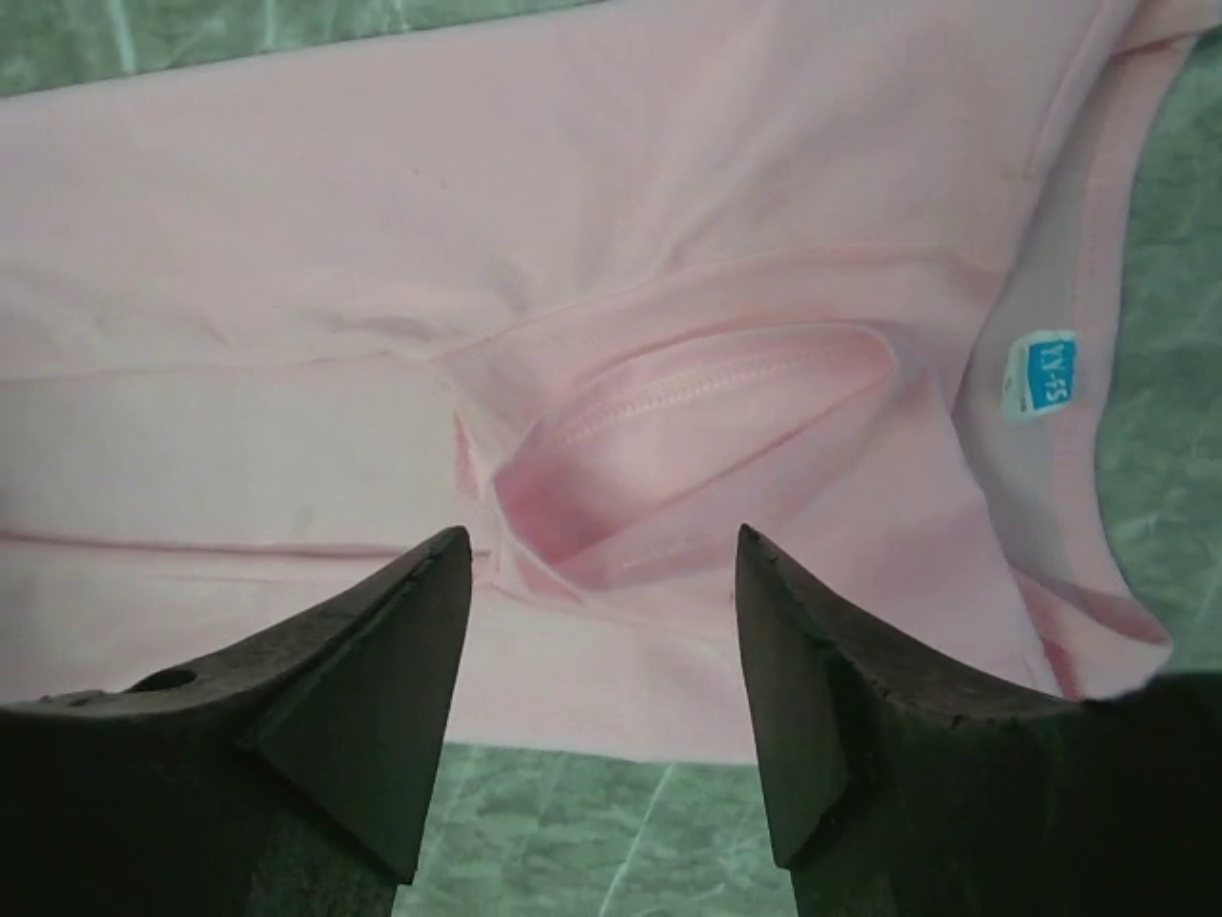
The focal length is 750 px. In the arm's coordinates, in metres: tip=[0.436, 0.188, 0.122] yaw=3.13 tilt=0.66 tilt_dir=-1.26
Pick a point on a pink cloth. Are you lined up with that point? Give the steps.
Pink cloth: at (697, 253)
Going straight down, the gripper lands at: (693, 430)
Error right in the picture ≈ 0.000 m
Error up in the picture ≈ 0.058 m
Picture right, in the arm's axes = (cos(yaw), sin(yaw)) = (cos(3.13), sin(3.13)) = (-1.000, 0.012)
Picture up, in the arm's axes = (-sin(yaw), cos(yaw)) = (-0.012, -1.000)
Move = error right × picture right + error up × picture up = 0.000 × (-1.000, 0.012) + 0.058 × (-0.012, -1.000) = (-0.001, -0.058) m
Target = tip + move = (0.436, 0.188) + (-0.001, -0.058) = (0.435, 0.130) m
Distance to move = √((-0.001)² + (-0.058)²) = 0.058 m
Lined up (within 0.02 m)? 0.058 ≥ 0.02, so no
